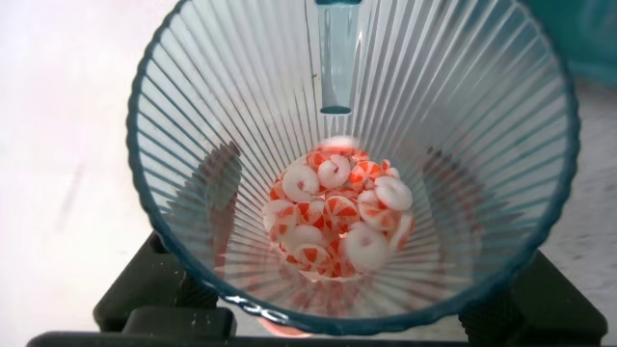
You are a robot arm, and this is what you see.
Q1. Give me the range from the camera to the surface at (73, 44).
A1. 31.6 cm

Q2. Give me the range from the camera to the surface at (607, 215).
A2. 18.1 cm

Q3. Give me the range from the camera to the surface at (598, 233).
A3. 18.3 cm

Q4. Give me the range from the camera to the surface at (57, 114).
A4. 30.7 cm

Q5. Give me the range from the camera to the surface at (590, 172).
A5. 18.9 cm

